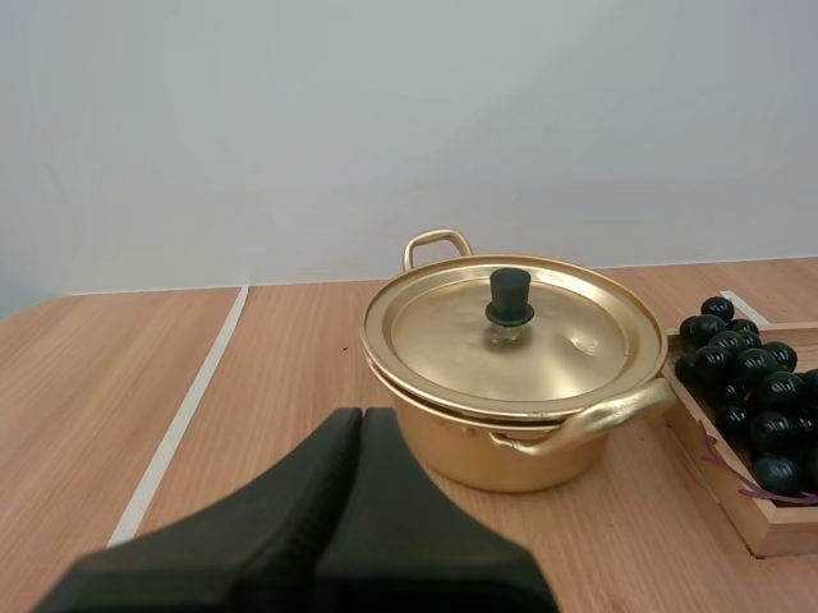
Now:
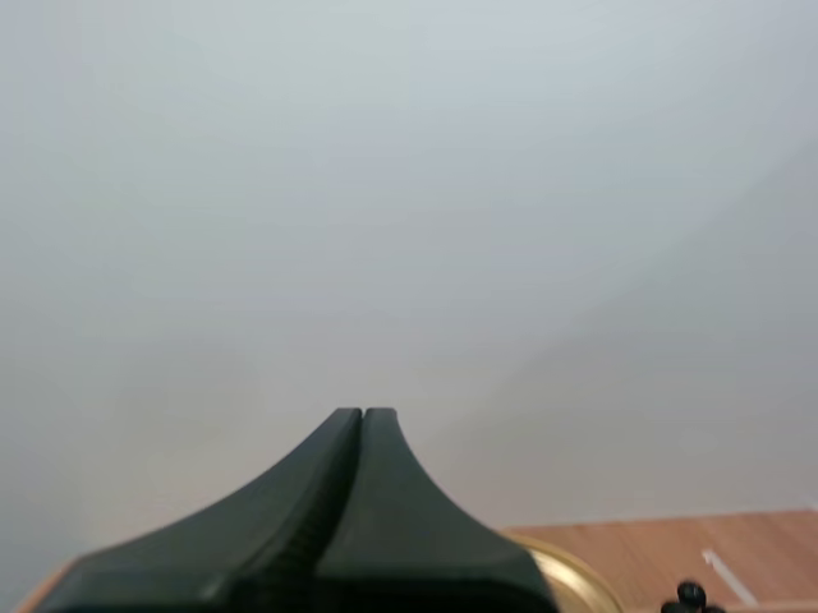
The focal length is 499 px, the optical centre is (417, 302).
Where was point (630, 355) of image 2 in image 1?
[679, 52]
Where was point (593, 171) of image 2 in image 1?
out of view
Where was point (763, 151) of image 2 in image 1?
out of view
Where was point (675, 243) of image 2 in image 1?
out of view
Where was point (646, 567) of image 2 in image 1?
[659, 303]
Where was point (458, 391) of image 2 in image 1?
[458, 99]
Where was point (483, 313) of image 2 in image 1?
out of view
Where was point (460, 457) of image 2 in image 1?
[458, 187]
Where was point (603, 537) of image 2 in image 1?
[613, 279]
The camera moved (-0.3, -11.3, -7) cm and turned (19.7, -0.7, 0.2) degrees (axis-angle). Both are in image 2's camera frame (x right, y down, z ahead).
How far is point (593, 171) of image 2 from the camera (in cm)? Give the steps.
In image 1: out of view, so can't triangulate
Depth ≈ 46.6 cm
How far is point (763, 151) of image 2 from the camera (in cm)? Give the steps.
In image 1: out of view, so can't triangulate
Depth ≈ 46.6 cm
